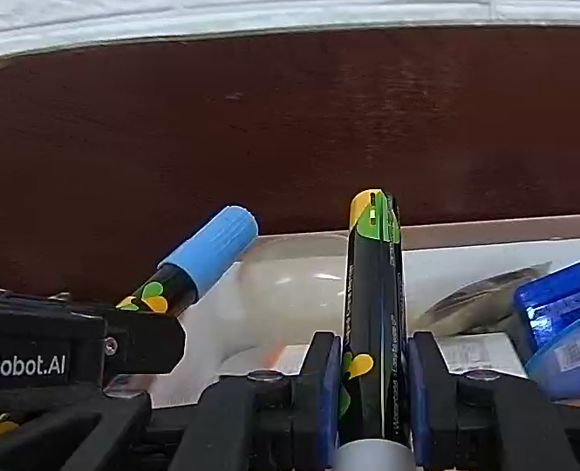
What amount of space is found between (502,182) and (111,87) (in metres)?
0.253

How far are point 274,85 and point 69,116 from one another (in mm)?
139

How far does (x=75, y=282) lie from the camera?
447mm

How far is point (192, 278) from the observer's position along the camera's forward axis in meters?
0.216

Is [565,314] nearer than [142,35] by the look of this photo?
Yes

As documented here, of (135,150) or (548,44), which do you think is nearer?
(548,44)

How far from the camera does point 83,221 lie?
432mm

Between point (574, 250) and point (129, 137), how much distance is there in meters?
0.290

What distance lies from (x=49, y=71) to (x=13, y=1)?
0.062m

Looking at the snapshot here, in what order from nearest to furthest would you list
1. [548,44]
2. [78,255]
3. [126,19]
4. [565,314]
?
[565,314], [548,44], [126,19], [78,255]

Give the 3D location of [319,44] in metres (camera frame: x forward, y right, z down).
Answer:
(0.373, 0.016, -0.112)

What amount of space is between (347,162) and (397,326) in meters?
0.265

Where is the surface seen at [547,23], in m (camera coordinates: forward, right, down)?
(0.351, 0.151, -0.126)

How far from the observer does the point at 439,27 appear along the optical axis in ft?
1.180

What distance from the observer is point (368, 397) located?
12.0cm

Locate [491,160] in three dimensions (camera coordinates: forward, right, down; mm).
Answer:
(380, 121, -45)

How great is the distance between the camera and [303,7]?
1.268 feet

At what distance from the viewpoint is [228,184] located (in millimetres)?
408

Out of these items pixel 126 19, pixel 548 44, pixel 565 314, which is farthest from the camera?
pixel 126 19

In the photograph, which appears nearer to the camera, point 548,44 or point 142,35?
point 548,44

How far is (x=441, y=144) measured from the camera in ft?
1.252

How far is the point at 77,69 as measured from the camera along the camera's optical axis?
15.67 inches

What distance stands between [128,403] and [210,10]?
0.348 metres
